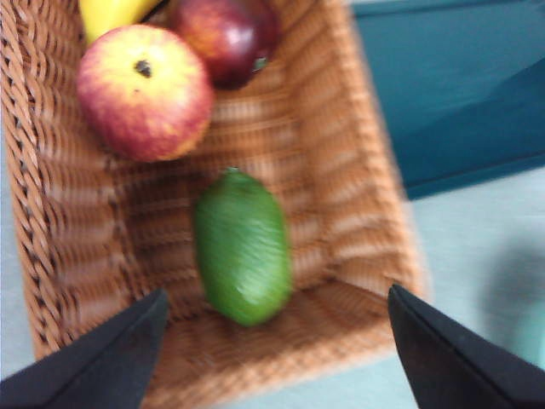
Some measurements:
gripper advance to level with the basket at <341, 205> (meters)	0.129
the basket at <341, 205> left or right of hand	right
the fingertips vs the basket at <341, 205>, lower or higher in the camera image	lower
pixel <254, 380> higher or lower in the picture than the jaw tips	lower
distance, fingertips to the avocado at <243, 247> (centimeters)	8.0
